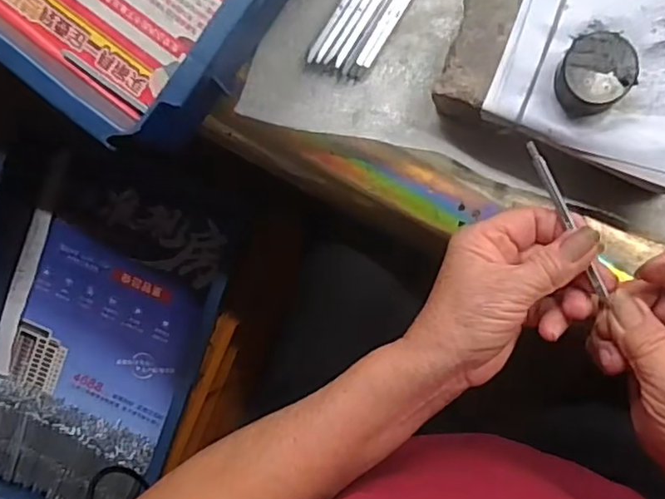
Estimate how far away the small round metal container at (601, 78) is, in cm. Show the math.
Edges: (596, 27), (596, 115)
Physical size ≈ 4.8 cm
Apparent size = 115 - 27 = 88 px
Focal length ≈ 590 px
Depth = focal length × physical size / apparent size = 590 × 4.8 / 88 = 32.2 cm
